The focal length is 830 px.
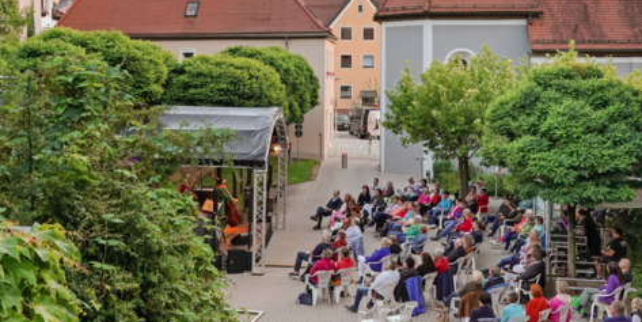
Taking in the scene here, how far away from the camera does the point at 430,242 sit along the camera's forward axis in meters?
23.7

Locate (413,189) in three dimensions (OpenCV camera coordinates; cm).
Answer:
(324, 100, 2895)

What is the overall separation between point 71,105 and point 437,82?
22.4 metres

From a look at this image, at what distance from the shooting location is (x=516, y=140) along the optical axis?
16.2m

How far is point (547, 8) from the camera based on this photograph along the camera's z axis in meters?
38.3

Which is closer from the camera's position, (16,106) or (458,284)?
(16,106)

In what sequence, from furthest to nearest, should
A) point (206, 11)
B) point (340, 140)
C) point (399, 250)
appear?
1. point (340, 140)
2. point (206, 11)
3. point (399, 250)

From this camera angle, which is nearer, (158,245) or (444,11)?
(158,245)

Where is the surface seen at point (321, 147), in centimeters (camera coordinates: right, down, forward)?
(0, -80, 4848)

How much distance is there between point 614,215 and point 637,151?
576 cm

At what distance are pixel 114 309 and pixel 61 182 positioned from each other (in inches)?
43.6

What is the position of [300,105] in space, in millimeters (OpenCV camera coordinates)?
(-973, -2664, 39491)

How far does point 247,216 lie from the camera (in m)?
23.3

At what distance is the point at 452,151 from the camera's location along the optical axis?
28.9m

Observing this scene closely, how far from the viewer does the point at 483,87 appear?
27776 mm

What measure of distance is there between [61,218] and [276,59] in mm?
30170

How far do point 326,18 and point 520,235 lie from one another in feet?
196

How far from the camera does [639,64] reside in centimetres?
3703

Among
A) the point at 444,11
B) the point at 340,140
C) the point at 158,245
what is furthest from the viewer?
the point at 340,140

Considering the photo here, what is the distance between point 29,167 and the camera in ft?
22.4

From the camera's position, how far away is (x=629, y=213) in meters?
19.4

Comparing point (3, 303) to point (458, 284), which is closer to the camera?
point (3, 303)

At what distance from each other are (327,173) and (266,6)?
12825 millimetres
